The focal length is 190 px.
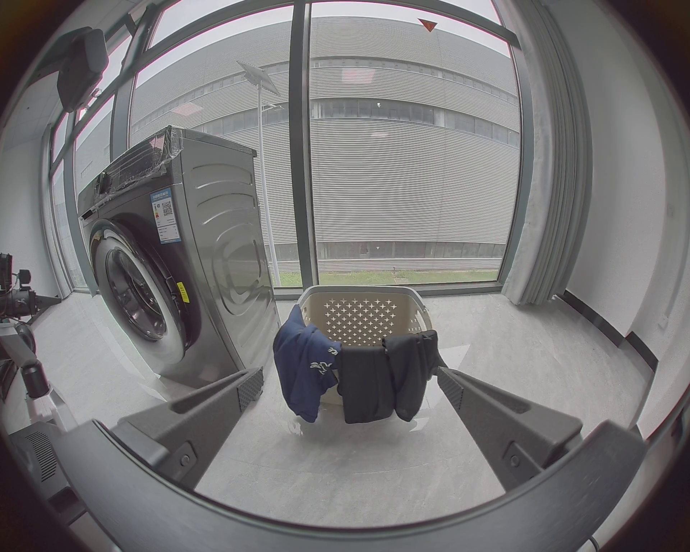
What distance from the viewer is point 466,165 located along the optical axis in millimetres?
934

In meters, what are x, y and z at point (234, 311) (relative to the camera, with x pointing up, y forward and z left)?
(-0.104, 0.491, 0.321)

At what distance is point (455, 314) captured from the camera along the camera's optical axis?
3.383ft

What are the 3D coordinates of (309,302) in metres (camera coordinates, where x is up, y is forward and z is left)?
(-0.091, 0.626, 0.123)

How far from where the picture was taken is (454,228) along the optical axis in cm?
111.8

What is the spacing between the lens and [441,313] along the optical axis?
1046mm

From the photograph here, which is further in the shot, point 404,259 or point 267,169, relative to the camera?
point 404,259

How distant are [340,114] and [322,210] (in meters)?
0.554

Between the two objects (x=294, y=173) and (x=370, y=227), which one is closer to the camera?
(x=294, y=173)

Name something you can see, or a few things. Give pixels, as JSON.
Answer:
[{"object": "curtain", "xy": [553, 179]}]

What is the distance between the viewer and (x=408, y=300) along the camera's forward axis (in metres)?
0.622

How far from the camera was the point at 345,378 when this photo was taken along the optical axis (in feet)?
1.417

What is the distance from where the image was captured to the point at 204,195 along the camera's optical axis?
13.71 inches

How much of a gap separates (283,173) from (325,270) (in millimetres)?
644

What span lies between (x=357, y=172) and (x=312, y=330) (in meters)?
0.898

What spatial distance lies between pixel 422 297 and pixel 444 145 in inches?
38.39

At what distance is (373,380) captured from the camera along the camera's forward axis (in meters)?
0.428

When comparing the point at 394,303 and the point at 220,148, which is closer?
the point at 220,148
